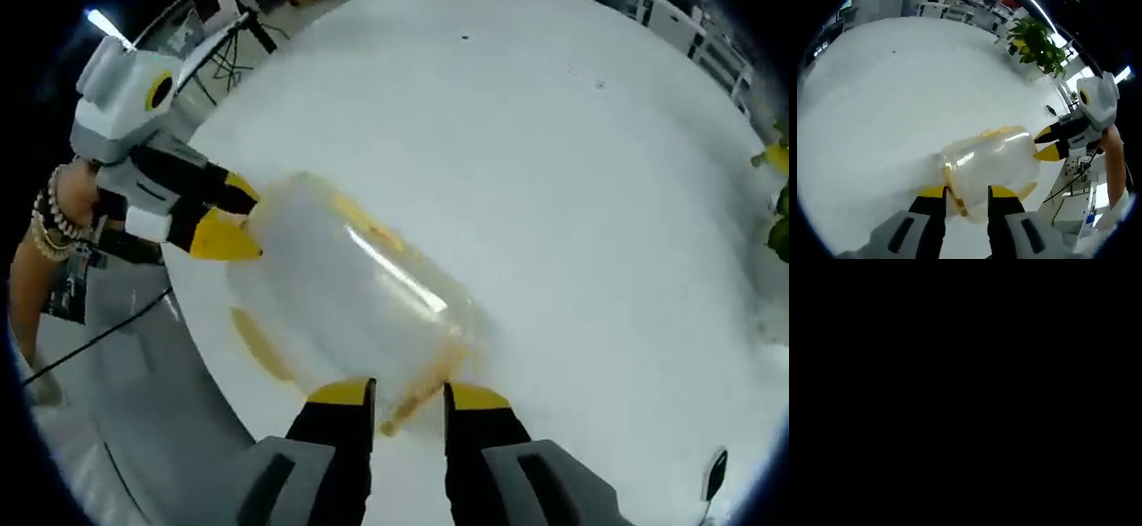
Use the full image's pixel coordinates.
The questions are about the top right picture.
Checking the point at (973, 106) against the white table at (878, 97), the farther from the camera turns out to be the point at (973, 106).
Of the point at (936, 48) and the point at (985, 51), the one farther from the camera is the point at (985, 51).
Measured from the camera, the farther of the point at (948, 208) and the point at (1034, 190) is the point at (1034, 190).
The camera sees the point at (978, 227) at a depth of 16.3 centimeters.
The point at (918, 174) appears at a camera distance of 16.2 centimeters.
